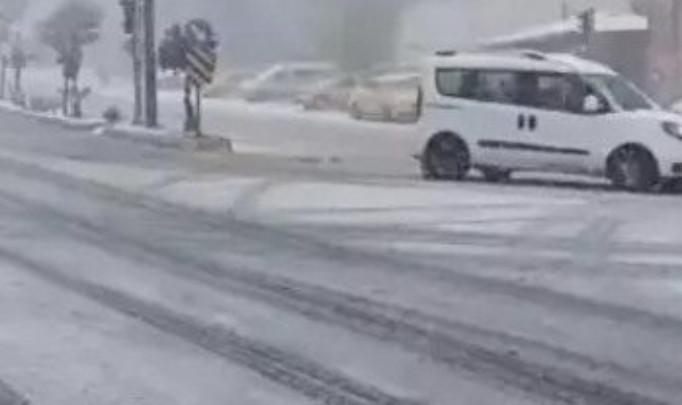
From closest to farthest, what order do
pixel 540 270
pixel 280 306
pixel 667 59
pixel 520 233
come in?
1. pixel 280 306
2. pixel 540 270
3. pixel 520 233
4. pixel 667 59

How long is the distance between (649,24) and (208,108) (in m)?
15.5

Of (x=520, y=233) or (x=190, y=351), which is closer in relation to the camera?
(x=190, y=351)

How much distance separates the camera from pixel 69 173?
3072 cm

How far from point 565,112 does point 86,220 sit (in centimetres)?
813

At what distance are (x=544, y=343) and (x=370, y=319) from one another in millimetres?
1403

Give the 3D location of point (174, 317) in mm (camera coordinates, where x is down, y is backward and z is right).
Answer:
(752, -13034, -1081)

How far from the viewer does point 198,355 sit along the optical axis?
11.4 m

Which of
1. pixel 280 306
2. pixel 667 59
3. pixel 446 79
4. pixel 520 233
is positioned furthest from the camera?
pixel 667 59

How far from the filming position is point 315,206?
22927 mm

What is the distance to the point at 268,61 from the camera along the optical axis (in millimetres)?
71936

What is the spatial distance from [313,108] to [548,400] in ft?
172

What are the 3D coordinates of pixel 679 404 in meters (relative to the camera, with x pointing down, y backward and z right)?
(0.97, -9.82, 1.63)

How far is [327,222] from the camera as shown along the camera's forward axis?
68.4 feet

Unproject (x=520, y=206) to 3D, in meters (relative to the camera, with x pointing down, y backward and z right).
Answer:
(0.04, -23.03, 2.04)

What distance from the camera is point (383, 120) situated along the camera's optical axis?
54.2 meters

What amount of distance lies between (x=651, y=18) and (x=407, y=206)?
34.8 meters

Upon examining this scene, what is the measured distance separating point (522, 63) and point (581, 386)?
1751cm

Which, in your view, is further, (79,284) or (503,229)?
(503,229)

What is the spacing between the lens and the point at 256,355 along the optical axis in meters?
11.4

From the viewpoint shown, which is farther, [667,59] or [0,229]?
[667,59]

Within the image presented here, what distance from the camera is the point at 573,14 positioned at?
71887 millimetres

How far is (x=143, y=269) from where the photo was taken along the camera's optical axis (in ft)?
53.1
